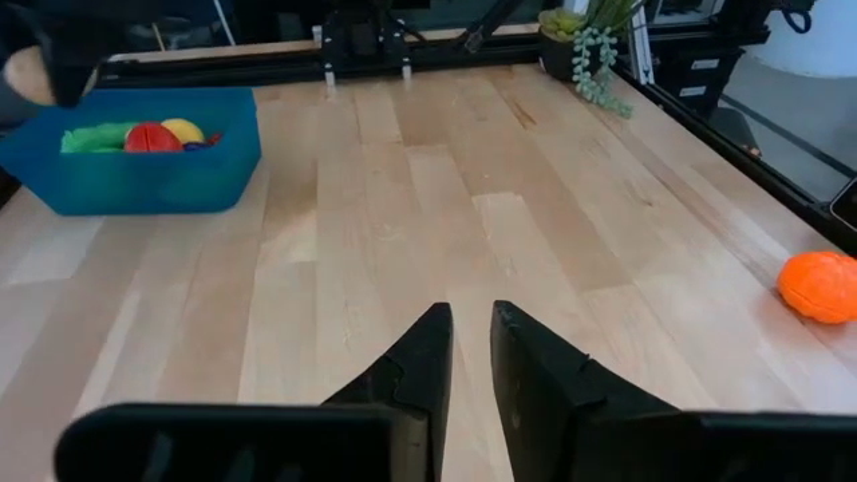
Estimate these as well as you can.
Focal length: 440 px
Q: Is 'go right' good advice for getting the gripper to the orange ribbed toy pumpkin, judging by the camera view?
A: yes
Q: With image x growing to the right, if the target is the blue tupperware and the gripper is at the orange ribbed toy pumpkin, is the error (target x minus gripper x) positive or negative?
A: negative
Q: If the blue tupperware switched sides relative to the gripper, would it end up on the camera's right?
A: yes
